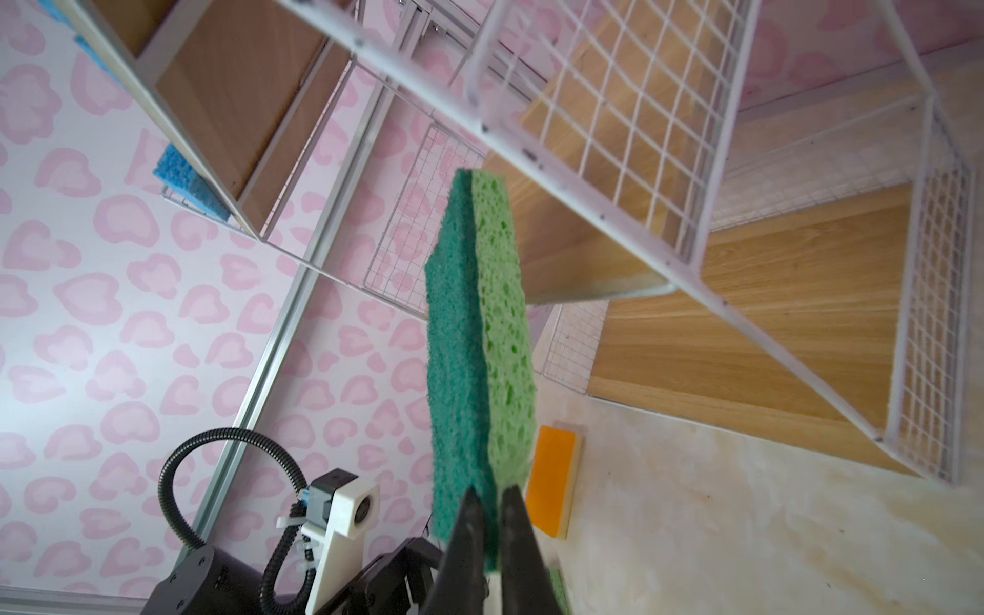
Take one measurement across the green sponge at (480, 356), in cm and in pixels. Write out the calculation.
Real size ≈ 10.8 cm
Opposite edges: (477, 170), (484, 570)
Size in the image = √((484 - 477)² + (570 - 170)²) = 400 px
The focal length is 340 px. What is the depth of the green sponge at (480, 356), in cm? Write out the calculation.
Depth = focal length × real size / size in the image = 340 × 10.8 / 400 = 9.2 cm
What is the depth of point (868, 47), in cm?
31.1
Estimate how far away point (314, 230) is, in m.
0.53
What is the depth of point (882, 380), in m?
0.22
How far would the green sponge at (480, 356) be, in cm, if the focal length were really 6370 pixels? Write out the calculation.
Depth = focal length × real size / size in the image = 6370 × 10.8 / 400 = 172.0 cm
